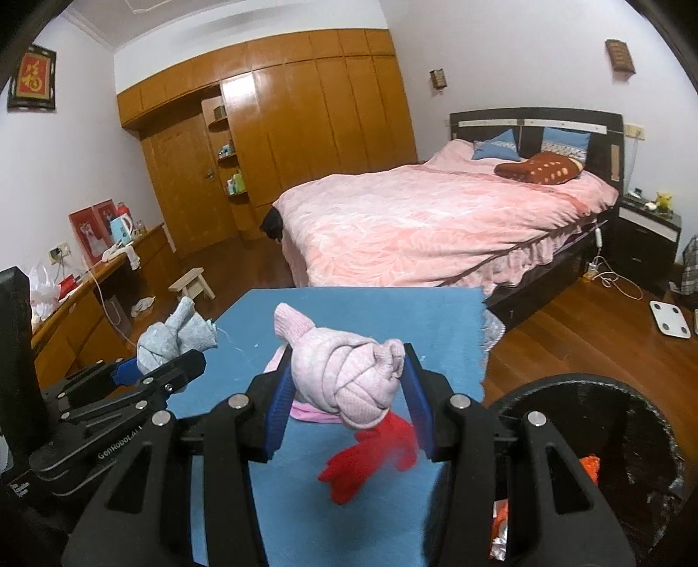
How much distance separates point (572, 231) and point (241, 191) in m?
3.19

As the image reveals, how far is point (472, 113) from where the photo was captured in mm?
2076

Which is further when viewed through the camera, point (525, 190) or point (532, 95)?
point (532, 95)

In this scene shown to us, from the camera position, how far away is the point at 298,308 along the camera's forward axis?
58.4 cm

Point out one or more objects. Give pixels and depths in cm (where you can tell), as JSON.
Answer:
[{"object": "round black bin", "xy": [611, 392]}, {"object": "pink quilted cover", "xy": [428, 217], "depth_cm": 85.9}, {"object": "long wooden sideboard", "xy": [83, 305]}, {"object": "small pale wooden stool", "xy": [194, 281], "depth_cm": 178.1}]

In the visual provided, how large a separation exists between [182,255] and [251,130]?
2012 millimetres

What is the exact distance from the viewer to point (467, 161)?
1883mm

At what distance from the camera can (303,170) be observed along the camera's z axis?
2.96 m

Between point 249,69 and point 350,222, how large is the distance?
9.418ft

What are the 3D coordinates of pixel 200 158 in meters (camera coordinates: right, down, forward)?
(-2.002, -1.711, 2.860)

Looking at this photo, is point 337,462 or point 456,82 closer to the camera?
point 337,462

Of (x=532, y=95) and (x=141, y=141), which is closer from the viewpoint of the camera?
(x=532, y=95)

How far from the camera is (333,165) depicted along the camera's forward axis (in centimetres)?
305.0

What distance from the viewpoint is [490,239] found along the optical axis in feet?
2.59

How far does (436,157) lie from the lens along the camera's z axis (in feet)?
7.39

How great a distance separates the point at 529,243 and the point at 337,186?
4.020 ft

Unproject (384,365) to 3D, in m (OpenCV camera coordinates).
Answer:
(0.014, 0.032, 0.104)

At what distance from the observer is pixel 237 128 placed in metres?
2.46
